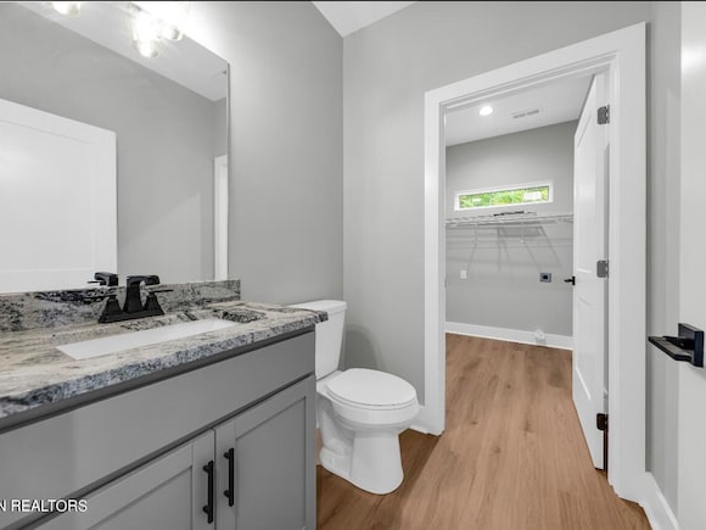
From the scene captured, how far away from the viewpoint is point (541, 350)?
3.14 meters

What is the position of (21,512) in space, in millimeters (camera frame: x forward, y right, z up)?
(476, -498, -372)

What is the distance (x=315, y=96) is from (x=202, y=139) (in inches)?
32.0

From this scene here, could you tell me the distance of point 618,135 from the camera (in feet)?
3.97

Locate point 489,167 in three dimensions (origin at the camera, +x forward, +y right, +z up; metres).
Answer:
(3.67, 1.68, 1.19)

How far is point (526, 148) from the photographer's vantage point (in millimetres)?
3427

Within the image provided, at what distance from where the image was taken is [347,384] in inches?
56.3

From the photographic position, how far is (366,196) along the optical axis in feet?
6.39

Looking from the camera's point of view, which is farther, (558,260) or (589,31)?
(558,260)

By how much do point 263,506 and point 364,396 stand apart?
55 cm

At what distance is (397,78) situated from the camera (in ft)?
5.97

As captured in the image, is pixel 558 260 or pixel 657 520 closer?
pixel 657 520

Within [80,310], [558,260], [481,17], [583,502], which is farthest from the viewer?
[558,260]

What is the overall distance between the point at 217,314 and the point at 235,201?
53 centimetres

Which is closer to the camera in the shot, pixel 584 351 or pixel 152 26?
pixel 152 26

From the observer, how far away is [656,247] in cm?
114

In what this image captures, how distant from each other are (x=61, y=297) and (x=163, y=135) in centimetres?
65

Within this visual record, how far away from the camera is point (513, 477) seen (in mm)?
1391

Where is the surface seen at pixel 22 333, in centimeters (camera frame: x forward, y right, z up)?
(87, -91, -19)

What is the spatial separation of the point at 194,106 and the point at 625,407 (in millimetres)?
2150

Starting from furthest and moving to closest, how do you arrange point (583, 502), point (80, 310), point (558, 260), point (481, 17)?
point (558, 260) > point (481, 17) > point (583, 502) > point (80, 310)

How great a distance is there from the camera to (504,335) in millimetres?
3514

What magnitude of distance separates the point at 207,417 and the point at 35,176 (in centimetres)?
84
